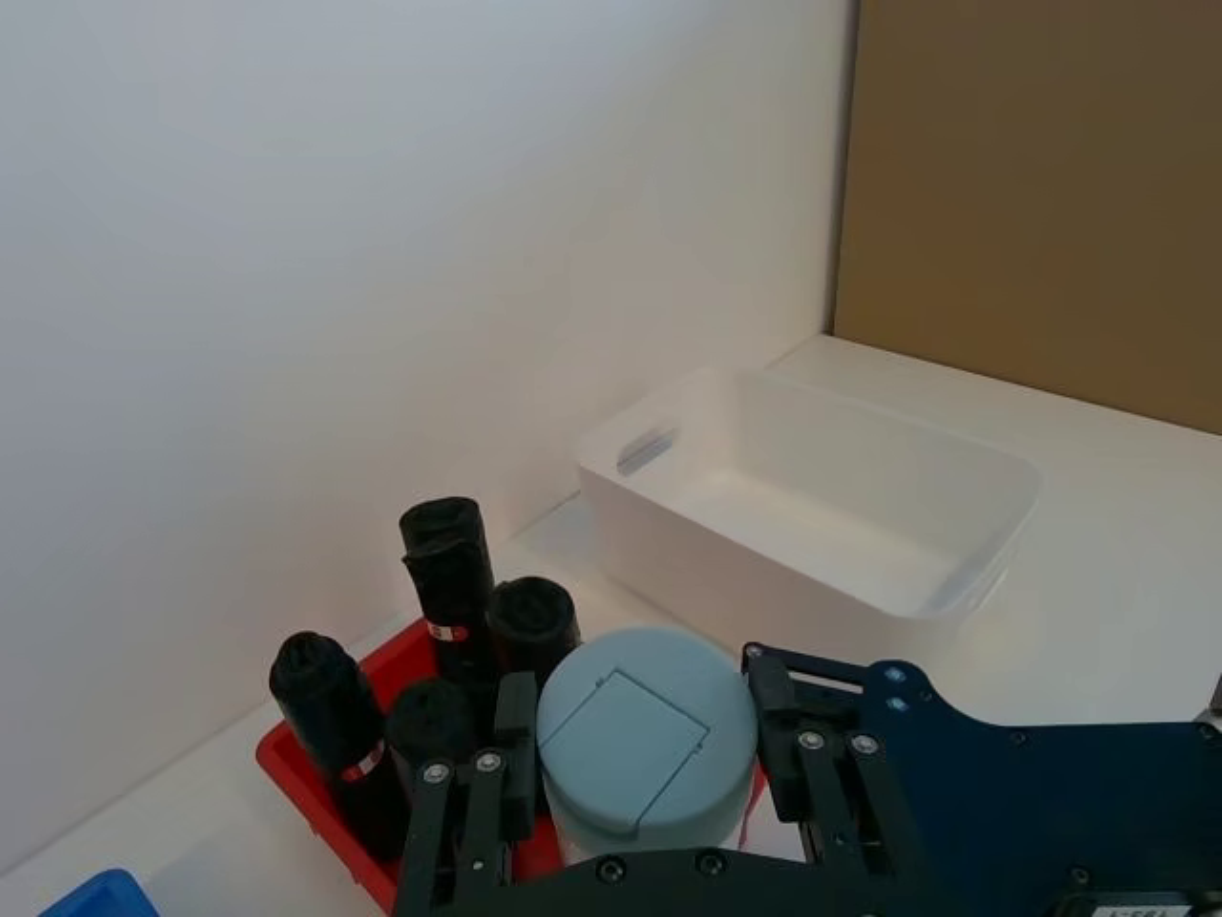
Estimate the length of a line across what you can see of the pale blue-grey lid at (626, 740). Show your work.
Physical size ≈ 4.8 cm
Endpoints: (538, 750), (757, 727)
Size in the image = √((757 - 538)² + (750 - 727)²) = 220 px
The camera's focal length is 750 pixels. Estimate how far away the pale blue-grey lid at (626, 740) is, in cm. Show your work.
Depth = focal length × physical size / size in the image = 750 × 4.8 / 220 = 16.4 cm
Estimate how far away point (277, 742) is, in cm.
41.5
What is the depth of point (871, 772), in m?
0.15
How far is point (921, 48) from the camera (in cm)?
71.9
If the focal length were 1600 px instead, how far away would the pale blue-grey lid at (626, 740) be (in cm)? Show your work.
Depth = focal length × physical size / size in the image = 1600 × 4.8 / 220 = 34.9 cm
